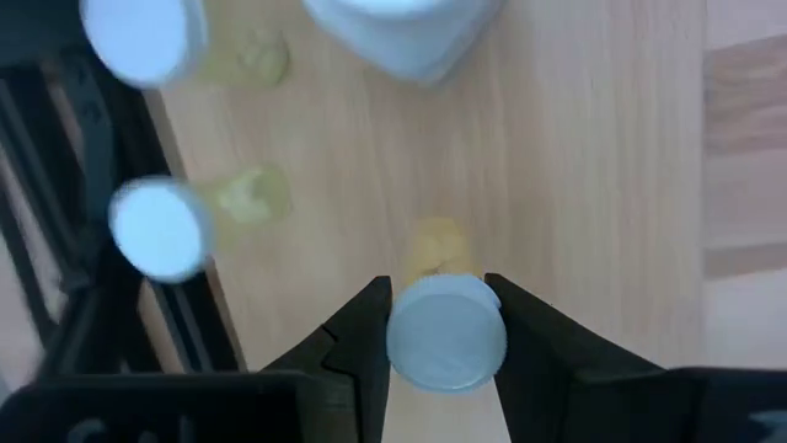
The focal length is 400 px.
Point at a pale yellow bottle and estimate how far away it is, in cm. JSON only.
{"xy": [162, 41], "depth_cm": 9.0}
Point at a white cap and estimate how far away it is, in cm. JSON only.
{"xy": [446, 326], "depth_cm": 8.1}
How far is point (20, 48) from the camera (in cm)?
18.4
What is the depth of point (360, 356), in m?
0.064
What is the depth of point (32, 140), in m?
0.205
